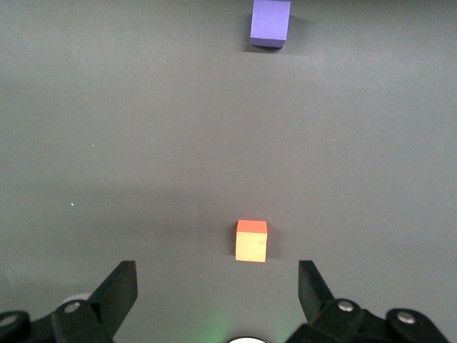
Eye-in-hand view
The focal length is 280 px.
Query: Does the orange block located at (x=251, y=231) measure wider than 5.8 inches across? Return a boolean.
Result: False
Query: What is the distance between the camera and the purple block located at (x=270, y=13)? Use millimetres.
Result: About 456 millimetres.
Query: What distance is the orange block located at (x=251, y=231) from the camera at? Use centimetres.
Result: Close to 56.5 centimetres.
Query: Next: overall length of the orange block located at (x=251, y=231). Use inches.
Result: About 3.3 inches.
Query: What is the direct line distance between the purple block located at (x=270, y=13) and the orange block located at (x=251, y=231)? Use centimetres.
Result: 40.1 centimetres or so.
